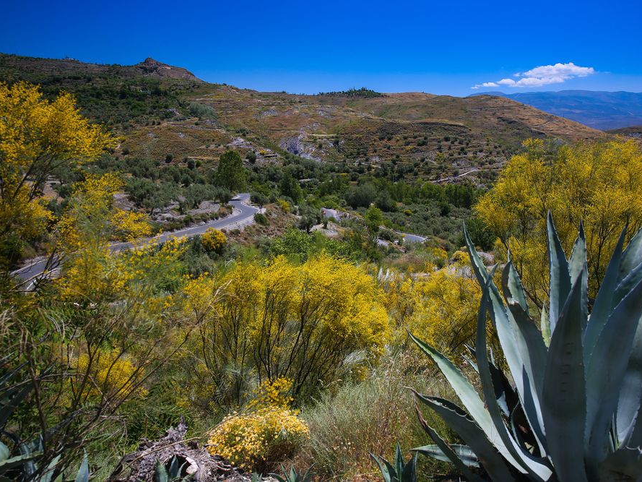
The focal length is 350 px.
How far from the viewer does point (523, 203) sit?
701 centimetres

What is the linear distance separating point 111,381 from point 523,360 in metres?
4.68

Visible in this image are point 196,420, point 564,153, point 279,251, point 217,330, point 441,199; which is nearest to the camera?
point 196,420

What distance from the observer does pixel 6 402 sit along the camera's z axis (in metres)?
1.86

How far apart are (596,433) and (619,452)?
0.26 m

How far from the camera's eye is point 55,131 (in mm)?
5910

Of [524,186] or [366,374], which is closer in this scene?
[366,374]

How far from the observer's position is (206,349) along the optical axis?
6.20 m

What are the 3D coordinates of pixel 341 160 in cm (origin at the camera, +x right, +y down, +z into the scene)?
(438, -1700, 7394)

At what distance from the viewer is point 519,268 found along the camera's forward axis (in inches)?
279

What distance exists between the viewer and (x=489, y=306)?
5.91 ft

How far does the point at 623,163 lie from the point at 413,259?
44.2 ft

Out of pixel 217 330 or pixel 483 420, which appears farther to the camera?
pixel 217 330

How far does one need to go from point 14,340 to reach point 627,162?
9684mm

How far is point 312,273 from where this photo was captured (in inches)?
223

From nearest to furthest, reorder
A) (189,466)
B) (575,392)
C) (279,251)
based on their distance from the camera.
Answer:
(575,392), (189,466), (279,251)

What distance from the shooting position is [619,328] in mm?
1331

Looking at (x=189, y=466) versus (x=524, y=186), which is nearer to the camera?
(x=189, y=466)

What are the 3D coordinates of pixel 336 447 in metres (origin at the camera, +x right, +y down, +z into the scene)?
(0.13, 1.71, 2.88)

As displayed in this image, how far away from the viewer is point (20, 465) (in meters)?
1.79

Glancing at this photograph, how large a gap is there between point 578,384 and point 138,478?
266 cm

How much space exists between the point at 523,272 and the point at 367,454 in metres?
5.88

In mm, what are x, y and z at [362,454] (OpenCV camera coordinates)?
(340, 1720, 2796)
